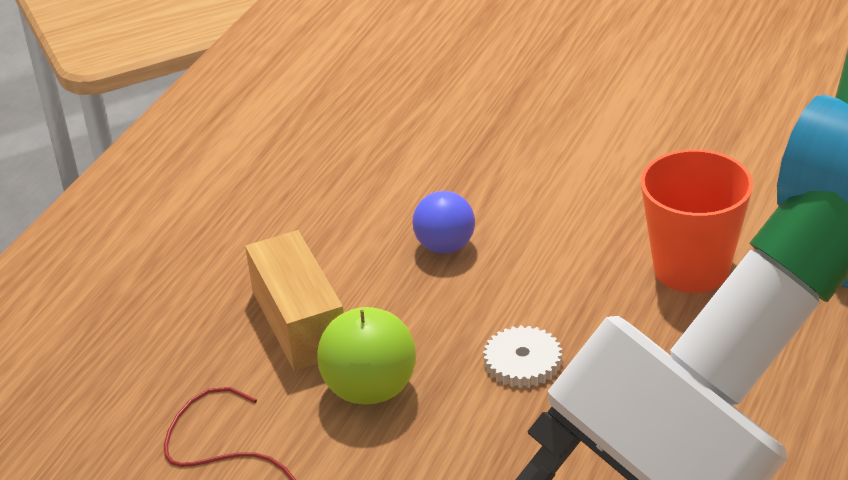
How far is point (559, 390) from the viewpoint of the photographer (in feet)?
2.96

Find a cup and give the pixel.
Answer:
(694, 238)

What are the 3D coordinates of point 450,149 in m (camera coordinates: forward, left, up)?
(1.393, -0.023, 0.079)

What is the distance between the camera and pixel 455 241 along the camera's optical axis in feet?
4.12

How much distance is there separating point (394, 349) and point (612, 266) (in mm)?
225

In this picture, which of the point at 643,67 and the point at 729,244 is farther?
the point at 643,67

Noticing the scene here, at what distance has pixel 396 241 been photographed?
4.257 ft

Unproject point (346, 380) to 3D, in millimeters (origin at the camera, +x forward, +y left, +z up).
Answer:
(1116, 54, -98)

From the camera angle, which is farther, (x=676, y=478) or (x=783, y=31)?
(x=783, y=31)

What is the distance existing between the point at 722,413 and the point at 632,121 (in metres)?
0.58

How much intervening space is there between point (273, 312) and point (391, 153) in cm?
25.1

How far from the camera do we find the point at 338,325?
1129 mm

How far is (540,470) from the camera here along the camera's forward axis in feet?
3.00

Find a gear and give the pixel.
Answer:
[528, 366]

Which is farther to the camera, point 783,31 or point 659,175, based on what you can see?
point 783,31

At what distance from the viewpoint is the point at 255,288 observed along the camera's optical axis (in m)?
1.24

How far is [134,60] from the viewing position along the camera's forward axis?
1962 mm

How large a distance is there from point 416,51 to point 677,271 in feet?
1.37

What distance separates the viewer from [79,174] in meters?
2.58
